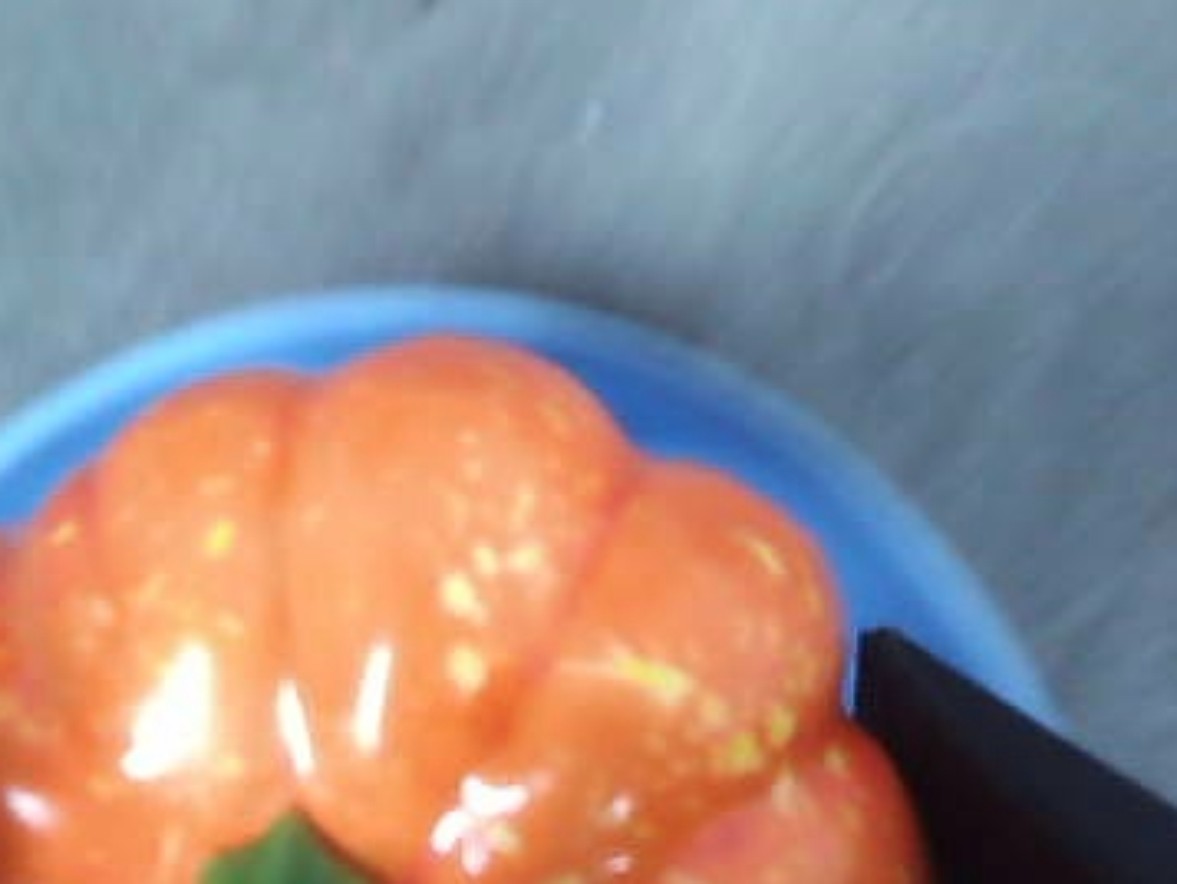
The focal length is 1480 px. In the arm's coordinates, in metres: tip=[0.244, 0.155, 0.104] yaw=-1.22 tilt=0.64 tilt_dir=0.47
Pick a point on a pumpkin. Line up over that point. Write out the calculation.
Pumpkin: pixel (384, 671)
Spot straight below the gripper: (387, 689)
Gap right in the image ≈ 0.002 m
Gap up in the image ≈ -0.001 m
Image right, in the arm's axes = (cos(yaw), sin(yaw)) = (cos(-1.22), sin(-1.22)) = (0.344, -0.939)
Image up, in the arm's axes = (-sin(yaw), cos(yaw)) = (0.939, 0.344)
Move = gap right × image right + gap up × image up = 0.002 × (0.344, -0.939) + (-0.001) × (0.939, 0.344) = (0.000, -0.002) m
New position = tip + move = (0.244, 0.155) + (0.000, -0.002) = (0.244, 0.153) m
Distance to move = √(0.000² + (-0.002)²) = 0.002 m
Lined up to begin with (within 0.02 m)? 0.002 < 0.02, so yes
